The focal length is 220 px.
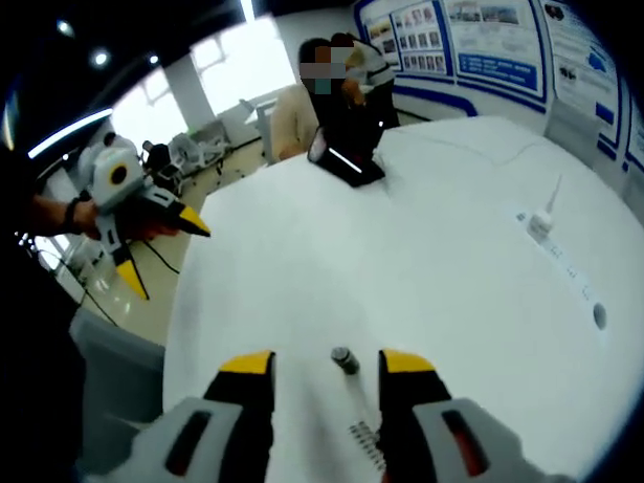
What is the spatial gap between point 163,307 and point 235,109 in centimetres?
361.8

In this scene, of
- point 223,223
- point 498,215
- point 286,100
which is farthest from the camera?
point 286,100

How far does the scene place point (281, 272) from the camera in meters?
0.291

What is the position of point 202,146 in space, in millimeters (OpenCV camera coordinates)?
(-1390, -1116, 2110)

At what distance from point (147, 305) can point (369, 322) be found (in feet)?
7.210

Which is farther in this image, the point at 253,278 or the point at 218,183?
the point at 218,183

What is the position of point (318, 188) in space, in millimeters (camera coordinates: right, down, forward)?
(-6, -106, 425)

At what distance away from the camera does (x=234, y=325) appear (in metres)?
0.249

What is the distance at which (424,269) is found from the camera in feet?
0.772

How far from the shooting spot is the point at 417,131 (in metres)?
0.539

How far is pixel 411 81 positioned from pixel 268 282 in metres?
3.500

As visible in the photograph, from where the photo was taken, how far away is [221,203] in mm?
508

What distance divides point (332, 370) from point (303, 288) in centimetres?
10.8

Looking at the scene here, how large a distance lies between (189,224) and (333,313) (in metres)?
0.196

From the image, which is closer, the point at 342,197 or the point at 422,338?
the point at 422,338

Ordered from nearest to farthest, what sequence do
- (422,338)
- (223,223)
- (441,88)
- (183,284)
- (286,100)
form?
(422,338) < (183,284) < (223,223) < (286,100) < (441,88)

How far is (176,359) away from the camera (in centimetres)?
22.5

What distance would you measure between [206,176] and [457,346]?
3.954 meters

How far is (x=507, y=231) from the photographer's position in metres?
0.231

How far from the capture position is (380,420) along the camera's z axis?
5.40 inches

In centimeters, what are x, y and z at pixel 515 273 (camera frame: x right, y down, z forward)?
(23.4, 3.7, 18.6)

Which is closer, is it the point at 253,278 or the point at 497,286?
the point at 497,286

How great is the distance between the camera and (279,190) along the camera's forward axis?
464 mm
